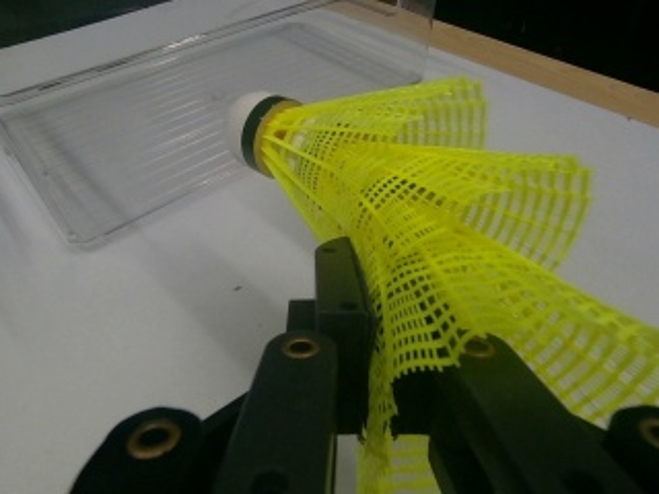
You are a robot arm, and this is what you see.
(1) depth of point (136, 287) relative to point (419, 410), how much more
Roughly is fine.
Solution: roughly 12cm
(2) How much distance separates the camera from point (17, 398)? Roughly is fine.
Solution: roughly 16cm
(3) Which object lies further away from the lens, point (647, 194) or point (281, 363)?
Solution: point (647, 194)
